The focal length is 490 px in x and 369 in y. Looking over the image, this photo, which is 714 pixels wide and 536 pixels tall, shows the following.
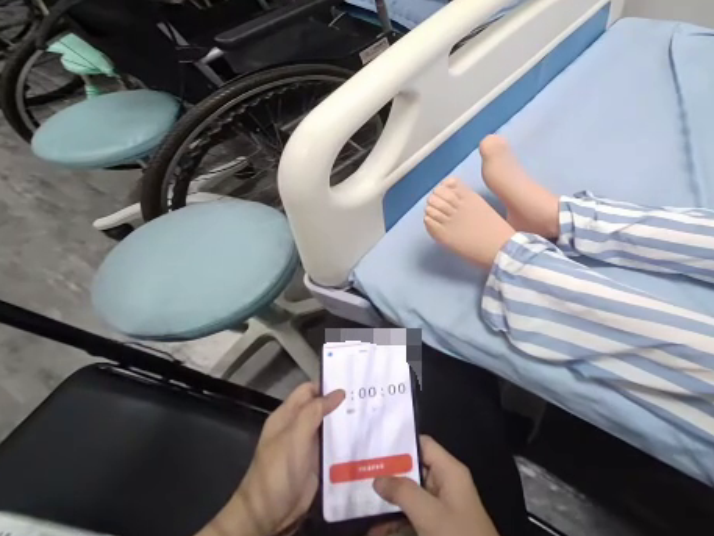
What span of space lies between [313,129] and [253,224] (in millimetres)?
404

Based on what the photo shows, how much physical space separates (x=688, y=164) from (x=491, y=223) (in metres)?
0.365

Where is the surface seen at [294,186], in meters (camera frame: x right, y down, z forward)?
(-0.057, -0.096, 0.454)

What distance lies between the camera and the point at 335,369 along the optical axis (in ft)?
1.557

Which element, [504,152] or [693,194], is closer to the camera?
[504,152]

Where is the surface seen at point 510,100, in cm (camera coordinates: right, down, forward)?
(21.9, -31.2, 63.7)

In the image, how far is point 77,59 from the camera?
1293mm

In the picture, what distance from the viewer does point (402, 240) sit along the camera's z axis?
58.7 centimetres

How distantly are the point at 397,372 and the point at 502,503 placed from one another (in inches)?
10.21

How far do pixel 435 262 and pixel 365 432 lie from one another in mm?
218

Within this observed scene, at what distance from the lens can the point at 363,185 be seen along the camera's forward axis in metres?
0.512

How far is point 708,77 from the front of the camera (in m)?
0.652

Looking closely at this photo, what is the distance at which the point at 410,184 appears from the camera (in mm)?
576

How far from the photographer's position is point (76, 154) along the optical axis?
101.9 cm

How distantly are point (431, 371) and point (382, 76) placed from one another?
18.29 inches

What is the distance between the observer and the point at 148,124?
102.7cm

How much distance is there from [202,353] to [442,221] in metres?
0.916

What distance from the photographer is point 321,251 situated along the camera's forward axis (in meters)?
0.546

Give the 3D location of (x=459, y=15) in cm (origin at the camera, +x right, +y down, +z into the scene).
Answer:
(9.8, -33.7, 43.1)
